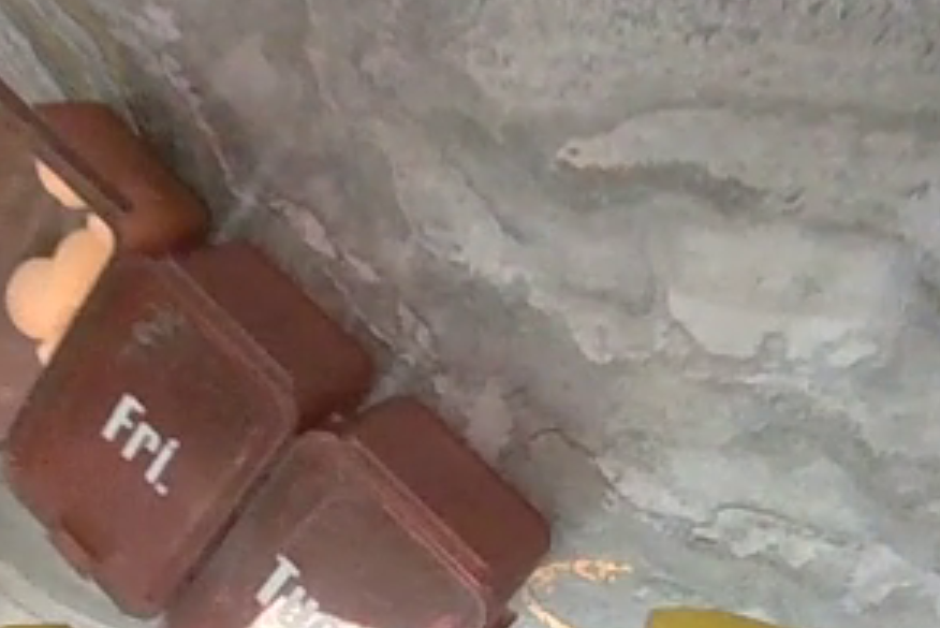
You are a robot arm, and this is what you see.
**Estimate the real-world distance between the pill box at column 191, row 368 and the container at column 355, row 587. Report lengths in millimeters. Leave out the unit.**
30

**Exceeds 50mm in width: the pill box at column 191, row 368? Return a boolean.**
False

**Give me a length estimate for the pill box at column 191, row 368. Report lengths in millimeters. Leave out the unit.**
42

